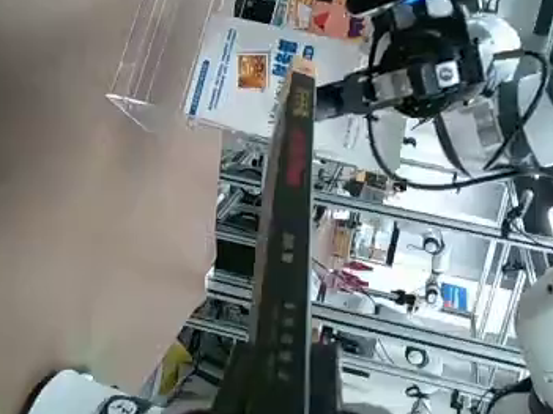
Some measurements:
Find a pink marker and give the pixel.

pink marker not visible

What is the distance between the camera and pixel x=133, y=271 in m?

1.071 m

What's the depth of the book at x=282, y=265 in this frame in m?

0.155 m

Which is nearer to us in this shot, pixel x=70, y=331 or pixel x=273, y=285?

pixel x=273, y=285

